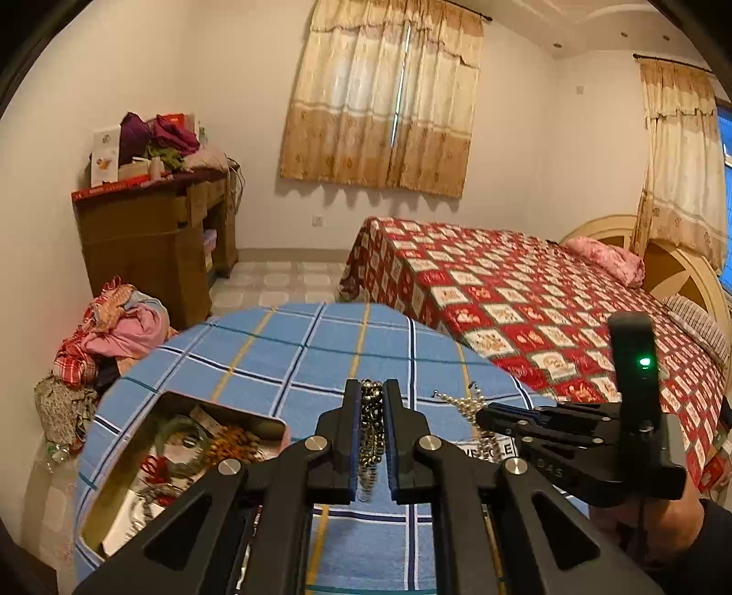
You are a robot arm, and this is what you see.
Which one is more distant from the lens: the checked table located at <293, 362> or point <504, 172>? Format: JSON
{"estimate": "point <504, 172>"}

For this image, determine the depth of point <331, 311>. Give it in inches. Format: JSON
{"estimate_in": 19.2}

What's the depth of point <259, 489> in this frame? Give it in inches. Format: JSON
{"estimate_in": 2.5}

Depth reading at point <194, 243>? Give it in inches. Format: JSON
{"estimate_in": 42.8}

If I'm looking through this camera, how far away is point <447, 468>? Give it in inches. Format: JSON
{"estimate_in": 2.6}

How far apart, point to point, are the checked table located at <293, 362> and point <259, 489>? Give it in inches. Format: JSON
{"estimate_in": 12.6}

